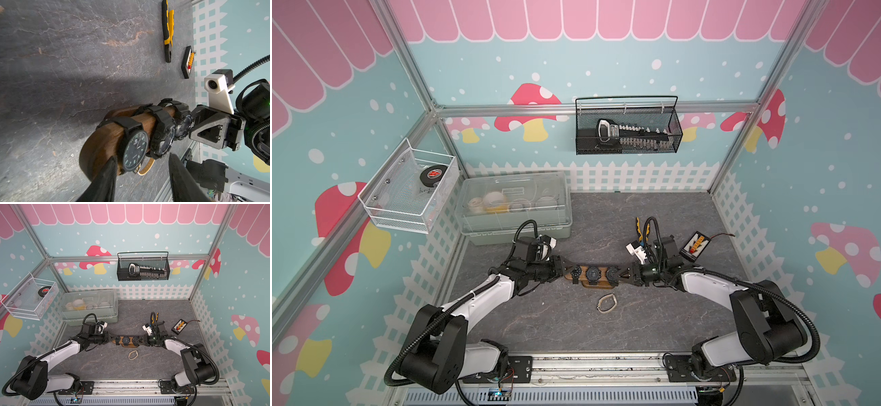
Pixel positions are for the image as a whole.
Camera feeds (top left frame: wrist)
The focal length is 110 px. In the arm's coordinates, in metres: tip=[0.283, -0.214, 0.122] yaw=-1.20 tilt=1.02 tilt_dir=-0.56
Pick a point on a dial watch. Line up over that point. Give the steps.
Dial watch: pixel (135, 150)
Going straight down, the gripper lands at: (127, 156)
Gap right in the image ~ 0.012 m
Gap up in the image ~ 0.001 m
Image right, in the arm's axes = (cos(yaw), sin(yaw)) = (cos(-1.20), sin(-1.20)) = (0.362, -0.932)
Image up, in the arm's axes = (-sin(yaw), cos(yaw)) = (0.932, 0.362)
Move = gap right * image right + gap up * image up = 0.012 * (0.362, -0.932) + 0.001 * (0.932, 0.362) = (0.005, -0.011) m
New position = tip + move = (0.283, -0.214) + (0.005, -0.011) = (0.288, -0.225) m
Length of the move = sqrt(0.005**2 + (-0.011)**2) = 0.012 m
Lined up to begin with (within 0.02 m)? 0.012 < 0.02, so yes
